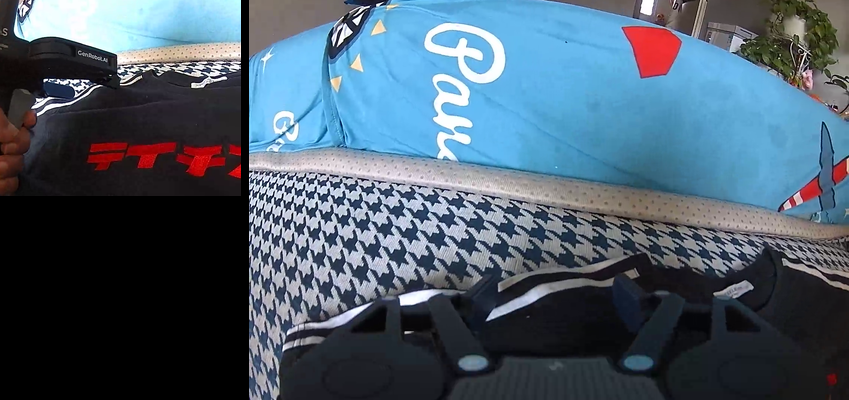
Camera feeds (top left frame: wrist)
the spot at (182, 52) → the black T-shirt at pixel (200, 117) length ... 16.9 cm
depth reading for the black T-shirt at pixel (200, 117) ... 21.6 cm
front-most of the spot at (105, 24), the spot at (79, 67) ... The spot at (79, 67)
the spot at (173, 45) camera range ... 37.9 cm
